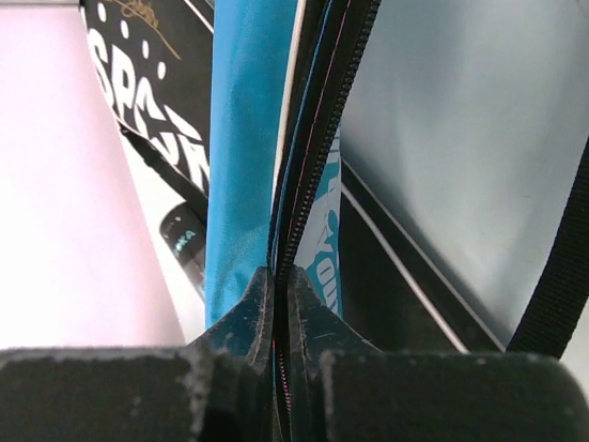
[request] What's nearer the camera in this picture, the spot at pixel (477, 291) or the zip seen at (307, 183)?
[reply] The zip seen at (307, 183).
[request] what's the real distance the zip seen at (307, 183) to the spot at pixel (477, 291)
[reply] 16.8 cm.
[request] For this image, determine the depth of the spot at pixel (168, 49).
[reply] 38.4 cm.
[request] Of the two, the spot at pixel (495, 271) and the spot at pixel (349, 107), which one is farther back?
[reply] The spot at pixel (349, 107).
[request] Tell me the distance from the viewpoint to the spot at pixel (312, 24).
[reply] 11.1 cm.
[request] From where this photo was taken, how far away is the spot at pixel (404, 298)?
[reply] 25.2 cm.
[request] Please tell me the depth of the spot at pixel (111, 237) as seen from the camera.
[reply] 72.5 cm.
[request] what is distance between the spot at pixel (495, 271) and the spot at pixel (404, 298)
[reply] 5.3 cm.
